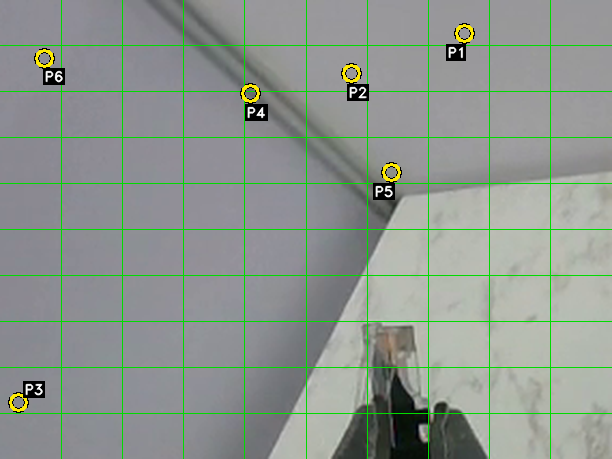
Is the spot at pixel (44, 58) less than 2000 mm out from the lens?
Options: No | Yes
Yes
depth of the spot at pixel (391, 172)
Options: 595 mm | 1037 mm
1037 mm
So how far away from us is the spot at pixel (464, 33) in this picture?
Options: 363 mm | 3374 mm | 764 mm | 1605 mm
764 mm
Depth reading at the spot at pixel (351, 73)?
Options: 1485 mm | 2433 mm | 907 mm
907 mm
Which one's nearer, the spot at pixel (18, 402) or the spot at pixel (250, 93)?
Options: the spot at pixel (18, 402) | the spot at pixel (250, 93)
the spot at pixel (18, 402)
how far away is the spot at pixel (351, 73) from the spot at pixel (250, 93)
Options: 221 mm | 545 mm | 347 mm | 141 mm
141 mm
